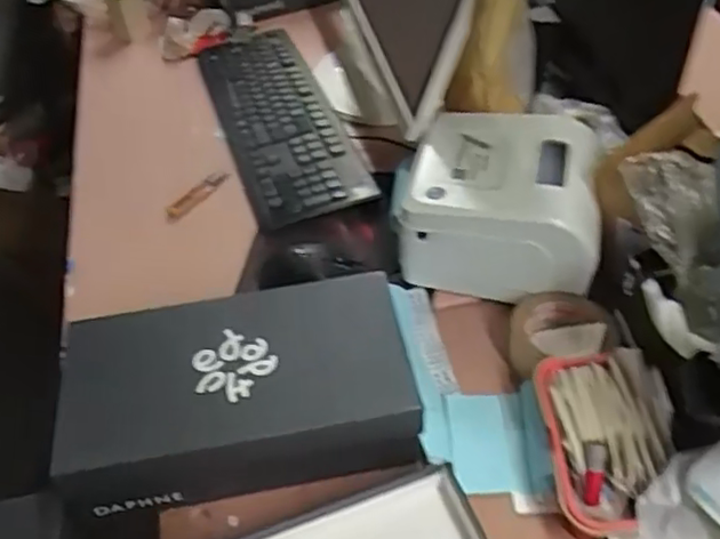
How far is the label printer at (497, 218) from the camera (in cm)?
77.7
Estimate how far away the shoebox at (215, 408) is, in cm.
65.8
